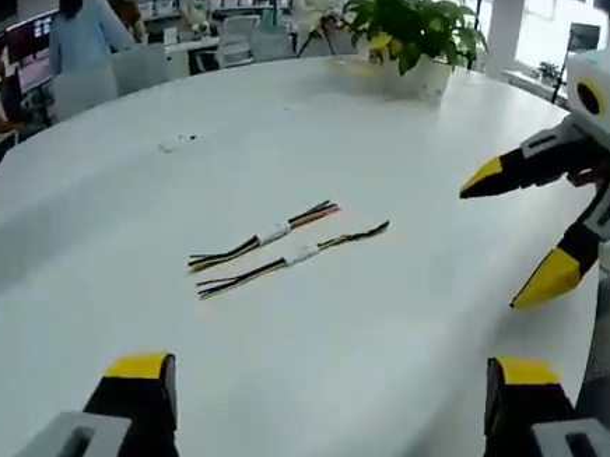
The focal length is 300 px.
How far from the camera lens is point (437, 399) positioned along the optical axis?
154 millimetres

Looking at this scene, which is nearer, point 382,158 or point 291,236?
point 291,236

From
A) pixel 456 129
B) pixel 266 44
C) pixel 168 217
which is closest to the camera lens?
pixel 168 217

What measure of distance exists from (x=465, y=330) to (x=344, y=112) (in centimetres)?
48.2

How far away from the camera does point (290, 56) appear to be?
2423 millimetres

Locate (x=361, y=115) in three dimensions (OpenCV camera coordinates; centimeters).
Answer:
(10.9, -22.5, 54.9)

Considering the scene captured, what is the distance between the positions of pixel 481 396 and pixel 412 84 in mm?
720

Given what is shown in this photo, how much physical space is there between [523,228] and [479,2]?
2255mm

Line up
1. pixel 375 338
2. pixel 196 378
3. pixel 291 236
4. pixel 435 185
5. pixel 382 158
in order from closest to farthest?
1. pixel 196 378
2. pixel 375 338
3. pixel 291 236
4. pixel 435 185
5. pixel 382 158

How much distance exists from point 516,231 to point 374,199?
0.18m

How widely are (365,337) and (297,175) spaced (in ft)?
0.74

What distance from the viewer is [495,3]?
3380 mm

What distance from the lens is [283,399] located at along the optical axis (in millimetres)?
161

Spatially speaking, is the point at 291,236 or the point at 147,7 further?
the point at 147,7

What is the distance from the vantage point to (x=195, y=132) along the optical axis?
478 mm

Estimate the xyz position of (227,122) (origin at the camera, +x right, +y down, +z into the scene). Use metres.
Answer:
(-0.148, -0.195, 0.512)

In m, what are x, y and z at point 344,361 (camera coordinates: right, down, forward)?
(0.025, 0.089, 0.181)

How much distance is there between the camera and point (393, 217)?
11.75 inches

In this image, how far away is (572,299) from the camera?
0.20 meters

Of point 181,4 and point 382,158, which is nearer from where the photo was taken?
point 382,158

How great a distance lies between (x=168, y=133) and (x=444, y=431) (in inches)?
22.46

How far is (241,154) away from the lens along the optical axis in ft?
1.33

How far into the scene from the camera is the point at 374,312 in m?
0.21
